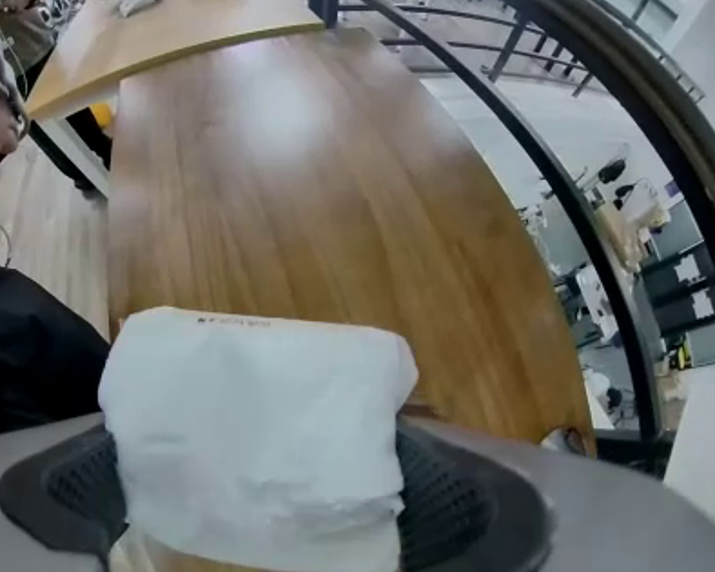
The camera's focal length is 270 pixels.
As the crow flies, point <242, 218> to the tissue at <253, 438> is thirty-two centimetres.
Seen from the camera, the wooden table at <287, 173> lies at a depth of thirty-seven centimetres.
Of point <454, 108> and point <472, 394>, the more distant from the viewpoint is point <454, 108>.
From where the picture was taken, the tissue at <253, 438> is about six centimetres away.
